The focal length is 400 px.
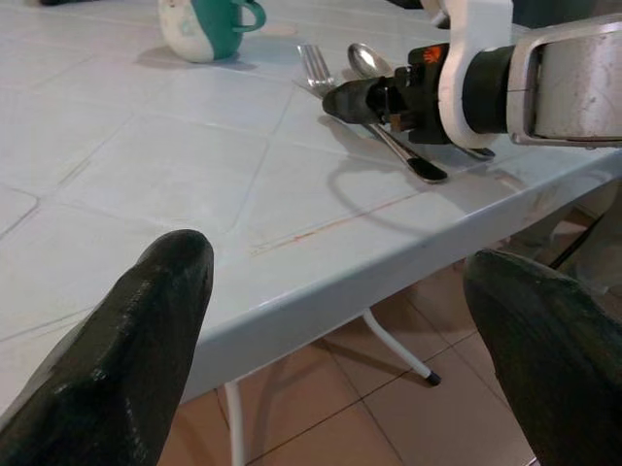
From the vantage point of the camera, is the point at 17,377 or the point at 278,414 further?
the point at 278,414

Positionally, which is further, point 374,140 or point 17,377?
point 374,140

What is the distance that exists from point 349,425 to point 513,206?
2.419ft

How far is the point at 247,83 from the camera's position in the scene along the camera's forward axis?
1.169 ft

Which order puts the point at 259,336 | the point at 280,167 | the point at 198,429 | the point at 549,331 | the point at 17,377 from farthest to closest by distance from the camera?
the point at 198,429 → the point at 280,167 → the point at 259,336 → the point at 17,377 → the point at 549,331

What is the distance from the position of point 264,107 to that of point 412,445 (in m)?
0.785

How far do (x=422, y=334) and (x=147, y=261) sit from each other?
3.240 ft

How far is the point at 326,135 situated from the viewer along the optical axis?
0.289 meters

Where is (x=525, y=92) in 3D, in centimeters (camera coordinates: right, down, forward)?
(9.9, -6.6, 18.7)

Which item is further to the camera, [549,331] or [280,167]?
[280,167]

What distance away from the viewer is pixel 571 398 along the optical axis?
6.3 cm

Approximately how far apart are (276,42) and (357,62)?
0.137 m

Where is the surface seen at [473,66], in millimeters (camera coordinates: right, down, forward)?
(83, -87, 208)

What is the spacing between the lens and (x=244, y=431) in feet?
2.709

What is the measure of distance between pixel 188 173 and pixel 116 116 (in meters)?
0.103

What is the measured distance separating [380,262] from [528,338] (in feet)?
0.423

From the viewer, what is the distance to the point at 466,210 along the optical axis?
0.760 ft

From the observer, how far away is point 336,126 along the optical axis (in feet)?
0.987

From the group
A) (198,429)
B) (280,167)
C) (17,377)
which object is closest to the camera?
(17,377)

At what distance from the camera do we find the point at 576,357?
6.3 cm

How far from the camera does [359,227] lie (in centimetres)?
21.4

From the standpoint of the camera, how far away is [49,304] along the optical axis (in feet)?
0.540

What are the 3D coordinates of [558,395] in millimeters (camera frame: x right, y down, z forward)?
(41, 28, 66)
